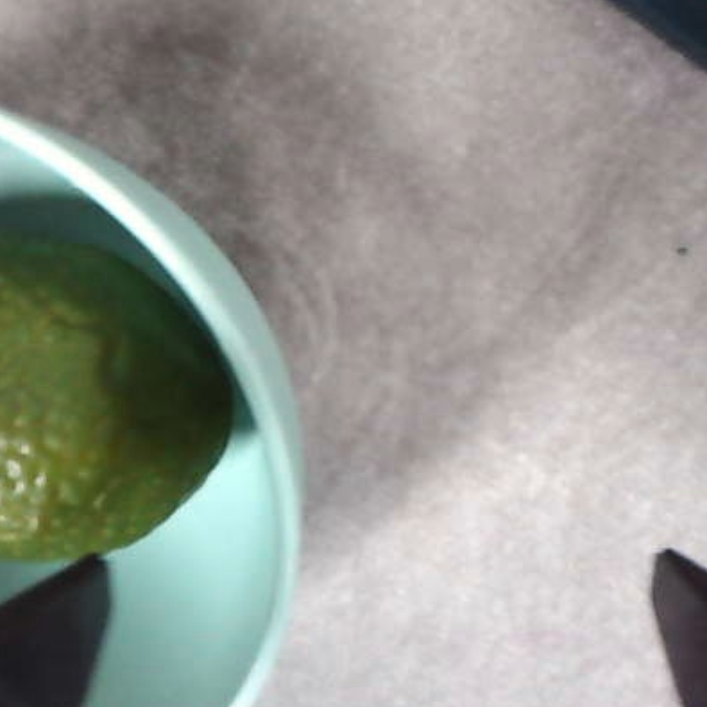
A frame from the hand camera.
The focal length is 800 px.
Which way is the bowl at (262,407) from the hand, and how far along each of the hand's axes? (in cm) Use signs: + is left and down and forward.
(1.6, -3.3, -1.1)
